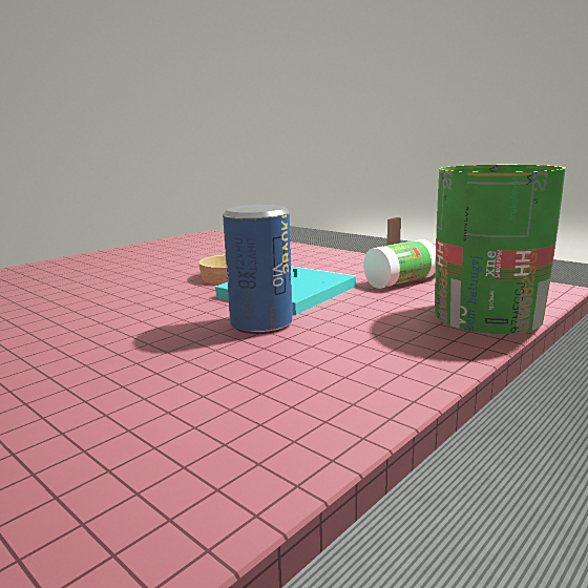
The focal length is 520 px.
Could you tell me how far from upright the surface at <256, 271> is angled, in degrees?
about 0 degrees
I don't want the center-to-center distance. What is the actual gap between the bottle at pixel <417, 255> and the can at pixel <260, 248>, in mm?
about 152 millimetres
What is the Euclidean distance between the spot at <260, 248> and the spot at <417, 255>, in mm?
about 254 millimetres
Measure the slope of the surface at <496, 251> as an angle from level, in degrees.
about 89 degrees
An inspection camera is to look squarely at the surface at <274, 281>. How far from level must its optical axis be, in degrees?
about 0 degrees
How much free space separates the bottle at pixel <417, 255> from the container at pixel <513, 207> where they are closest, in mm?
about 70 millimetres
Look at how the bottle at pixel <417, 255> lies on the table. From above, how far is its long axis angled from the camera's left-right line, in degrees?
about 33 degrees
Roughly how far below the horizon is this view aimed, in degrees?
about 17 degrees
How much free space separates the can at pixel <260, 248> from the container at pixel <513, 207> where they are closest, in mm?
about 151 millimetres
